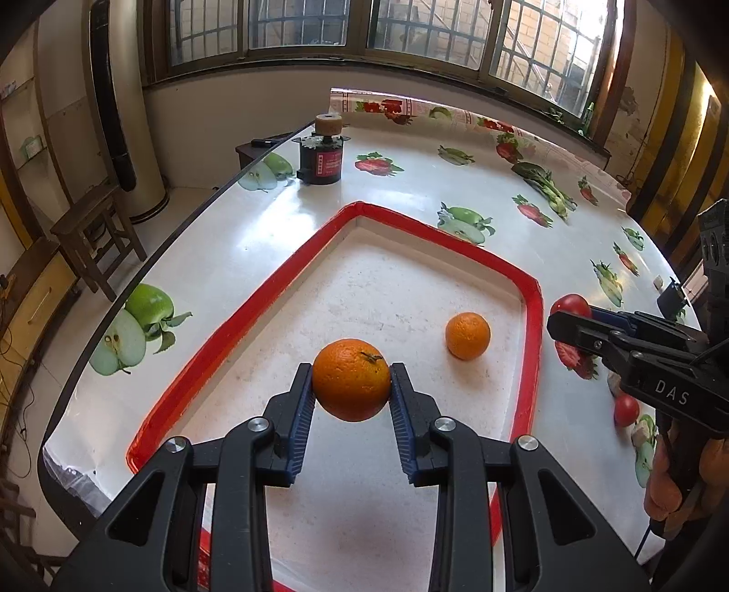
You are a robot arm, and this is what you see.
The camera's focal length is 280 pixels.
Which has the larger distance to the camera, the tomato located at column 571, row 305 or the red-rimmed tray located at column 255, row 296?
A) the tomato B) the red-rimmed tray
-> B)
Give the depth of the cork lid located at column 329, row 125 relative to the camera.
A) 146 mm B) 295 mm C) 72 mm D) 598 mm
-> B)
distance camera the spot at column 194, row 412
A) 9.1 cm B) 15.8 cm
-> B)
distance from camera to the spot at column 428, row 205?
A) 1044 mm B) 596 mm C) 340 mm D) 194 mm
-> C)
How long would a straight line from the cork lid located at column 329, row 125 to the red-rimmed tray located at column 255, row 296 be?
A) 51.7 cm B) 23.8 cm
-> B)
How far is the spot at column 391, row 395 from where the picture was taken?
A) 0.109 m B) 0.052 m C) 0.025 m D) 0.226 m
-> A)
